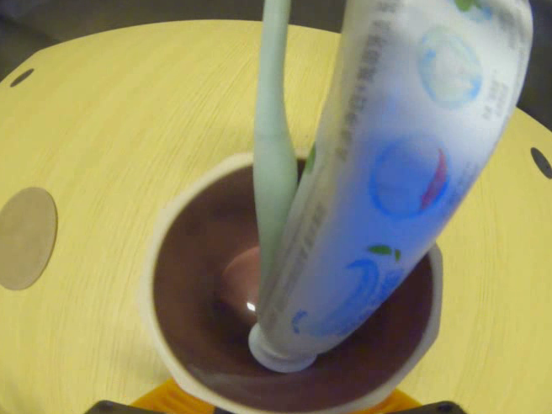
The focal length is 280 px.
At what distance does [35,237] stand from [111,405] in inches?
7.48

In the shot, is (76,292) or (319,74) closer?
(76,292)

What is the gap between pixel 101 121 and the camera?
217mm

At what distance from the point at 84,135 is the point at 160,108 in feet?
0.257

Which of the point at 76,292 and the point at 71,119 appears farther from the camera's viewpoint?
the point at 71,119

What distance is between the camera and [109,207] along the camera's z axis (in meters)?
0.180

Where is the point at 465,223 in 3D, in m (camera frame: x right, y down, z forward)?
(0.162, 0.008, 0.198)

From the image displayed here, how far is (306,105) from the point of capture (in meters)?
0.240

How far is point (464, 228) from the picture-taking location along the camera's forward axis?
19.6 cm

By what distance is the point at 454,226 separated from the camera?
195 millimetres

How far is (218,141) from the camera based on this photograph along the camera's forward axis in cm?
21.0

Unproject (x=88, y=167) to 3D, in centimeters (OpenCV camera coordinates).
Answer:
(-15.5, -4.6, 19.4)

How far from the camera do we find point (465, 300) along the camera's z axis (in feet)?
0.554

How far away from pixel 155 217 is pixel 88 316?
0.307ft

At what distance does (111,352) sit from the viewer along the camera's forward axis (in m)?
0.135

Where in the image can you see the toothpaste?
(408, 178)

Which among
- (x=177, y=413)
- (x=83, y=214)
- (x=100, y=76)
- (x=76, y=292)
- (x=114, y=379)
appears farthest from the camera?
(x=100, y=76)

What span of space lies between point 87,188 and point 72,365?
0.155 m
